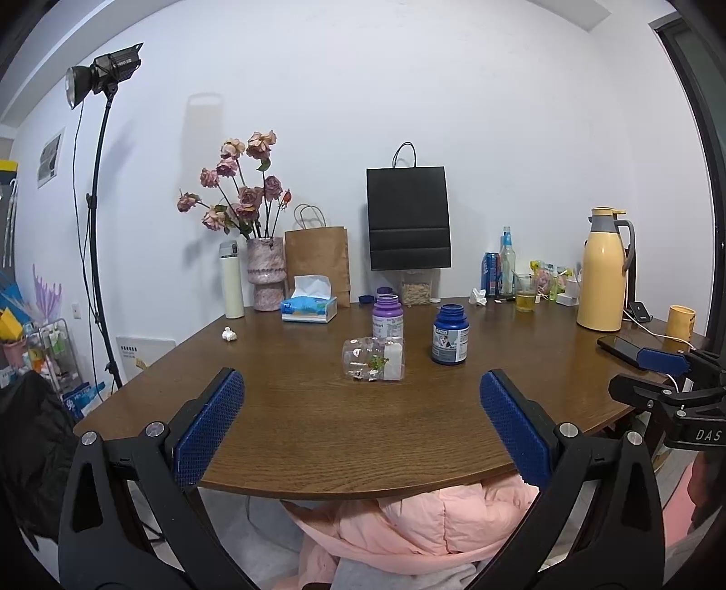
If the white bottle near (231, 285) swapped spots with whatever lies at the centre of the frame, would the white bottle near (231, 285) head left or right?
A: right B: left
A
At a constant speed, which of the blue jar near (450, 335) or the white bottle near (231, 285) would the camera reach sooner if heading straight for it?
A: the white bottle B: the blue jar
B
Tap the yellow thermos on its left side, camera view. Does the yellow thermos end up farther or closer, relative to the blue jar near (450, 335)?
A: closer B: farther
B
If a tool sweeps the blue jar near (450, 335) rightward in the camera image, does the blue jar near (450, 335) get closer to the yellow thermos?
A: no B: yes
B
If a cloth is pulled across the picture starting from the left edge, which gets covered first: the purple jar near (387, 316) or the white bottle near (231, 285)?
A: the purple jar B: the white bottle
B
